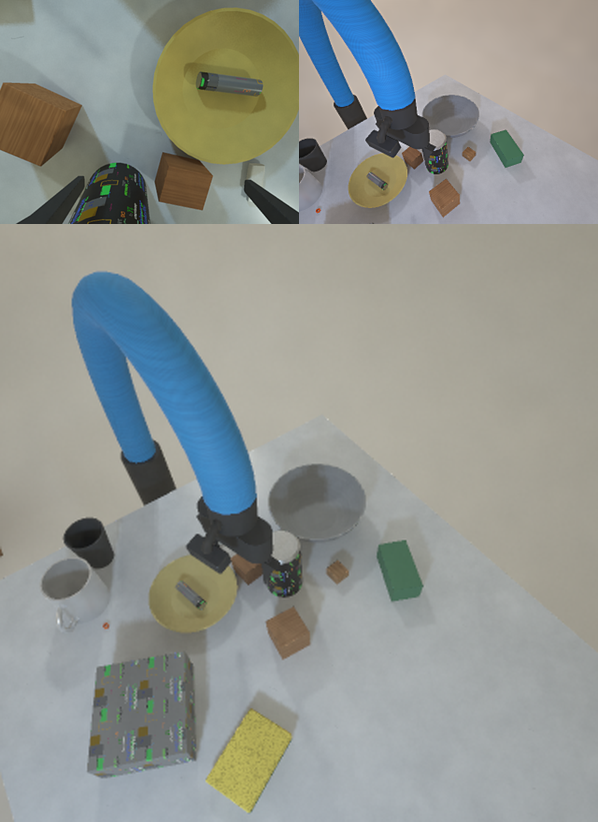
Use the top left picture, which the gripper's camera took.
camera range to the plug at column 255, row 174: 23 centimeters
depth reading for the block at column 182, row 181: 19 centimeters
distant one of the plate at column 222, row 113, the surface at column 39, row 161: the plate at column 222, row 113
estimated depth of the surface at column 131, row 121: 22 centimeters
